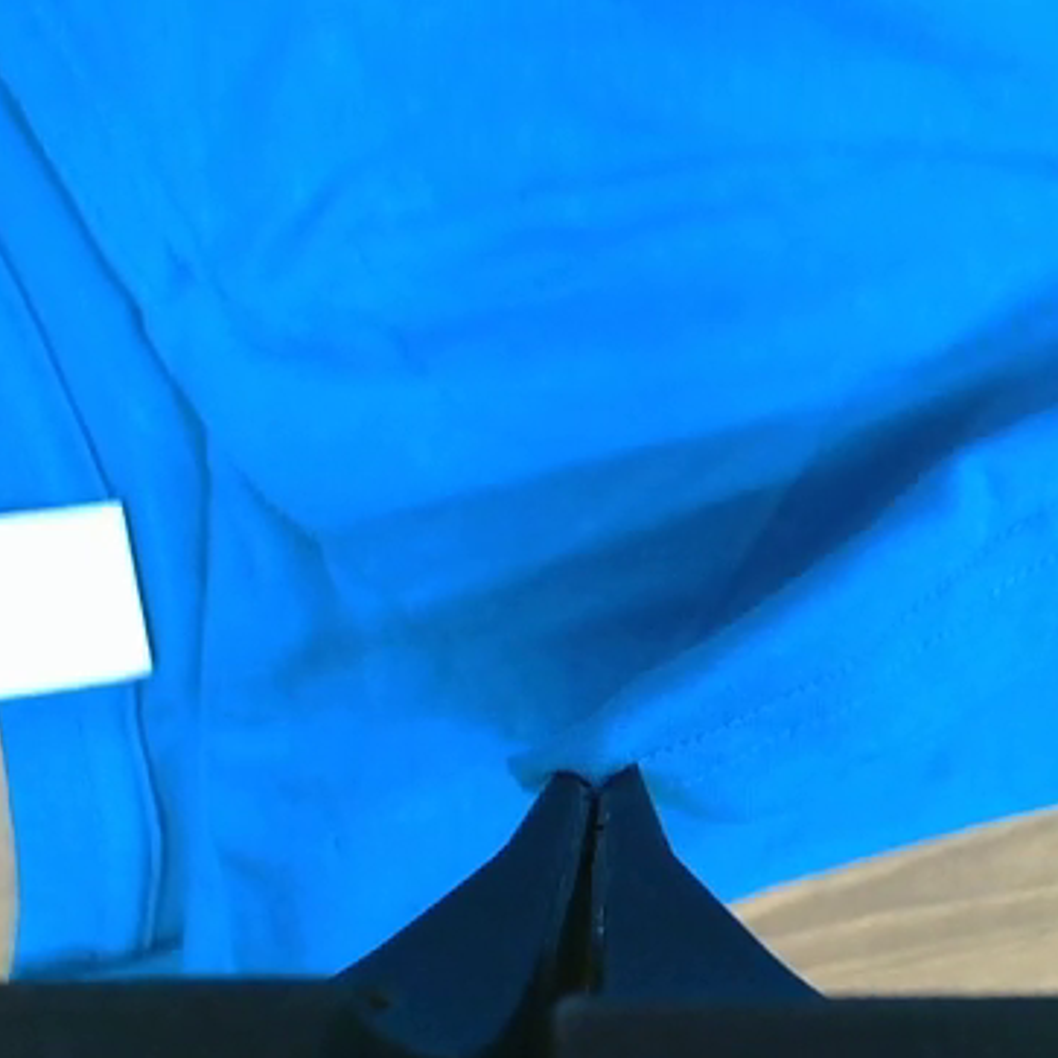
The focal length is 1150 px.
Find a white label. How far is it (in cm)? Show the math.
Pixel: (39, 581)
Endpoints: (27, 514), (55, 692)
Apparent span = √((55 - 27)² + (692 - 514)²) = 180 px
Real span ≈ 2.6 cm
Distance from the camera = focal length × real span / apparent span = 1150 × 2.6 / 180 = 16.6 cm
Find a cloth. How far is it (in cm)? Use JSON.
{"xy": [887, 389], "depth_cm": 17.5}
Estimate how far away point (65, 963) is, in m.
0.191
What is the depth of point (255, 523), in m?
0.162
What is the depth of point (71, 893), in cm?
18.6
